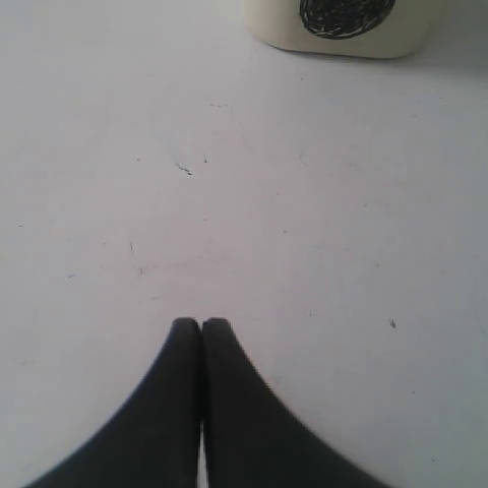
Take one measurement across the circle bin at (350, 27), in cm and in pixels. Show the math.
Real size: about 13.9 cm
Edges: (249, 28), (430, 28)
Apparent size = 430 - 249 = 181 px
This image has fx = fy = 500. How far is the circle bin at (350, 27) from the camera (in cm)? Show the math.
Distance = focal length * real size / apparent size = 500 * 13.9 / 181 = 38.4 cm
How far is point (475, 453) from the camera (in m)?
0.21
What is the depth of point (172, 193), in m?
0.30
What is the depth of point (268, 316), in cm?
24.6
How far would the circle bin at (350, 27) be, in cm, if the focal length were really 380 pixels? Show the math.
Distance = focal length * real size / apparent size = 380 * 13.9 / 181 = 29.2 cm
